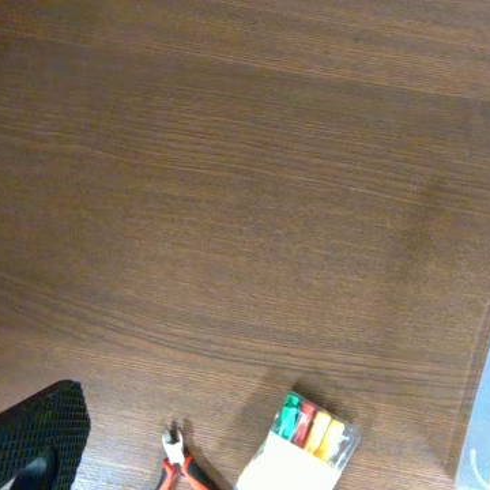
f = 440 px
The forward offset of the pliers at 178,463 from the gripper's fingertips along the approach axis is 7.2 inches.
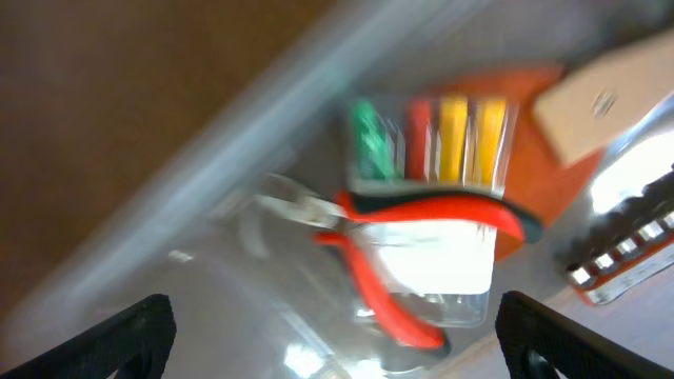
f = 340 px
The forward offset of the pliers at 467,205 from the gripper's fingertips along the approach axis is 2.3 inches.
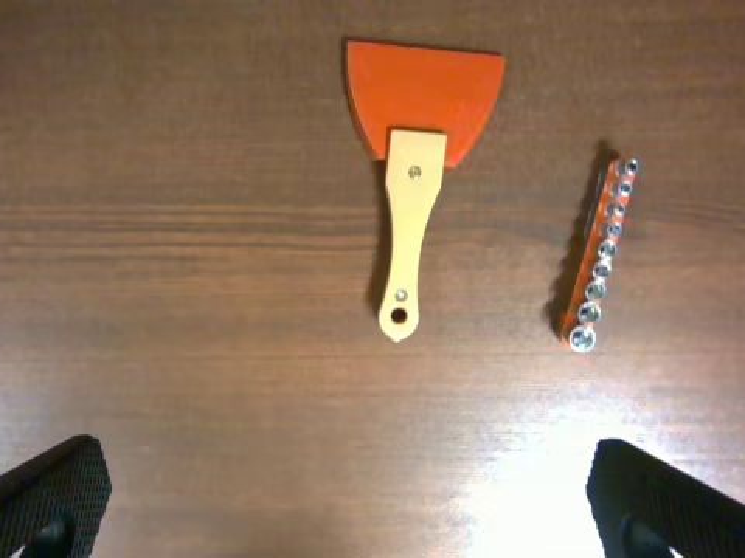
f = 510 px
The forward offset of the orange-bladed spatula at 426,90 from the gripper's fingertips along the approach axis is 10.2 inches.
